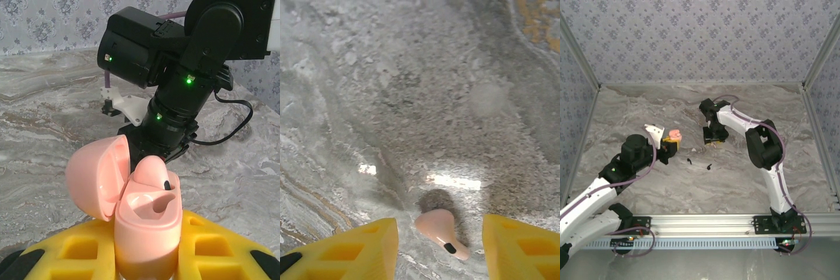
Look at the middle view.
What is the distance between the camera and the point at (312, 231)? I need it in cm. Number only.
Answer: 11.7
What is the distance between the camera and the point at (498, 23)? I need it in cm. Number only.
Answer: 6.7
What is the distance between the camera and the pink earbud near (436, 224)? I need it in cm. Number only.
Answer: 9.4
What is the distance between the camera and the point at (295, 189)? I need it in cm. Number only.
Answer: 10.6
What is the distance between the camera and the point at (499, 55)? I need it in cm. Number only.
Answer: 7.0
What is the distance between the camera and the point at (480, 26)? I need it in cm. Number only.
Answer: 6.8
